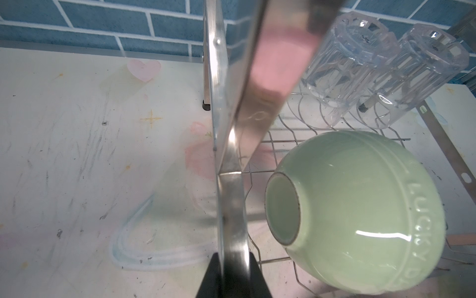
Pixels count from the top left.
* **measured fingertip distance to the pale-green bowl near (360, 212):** 0.07 metres
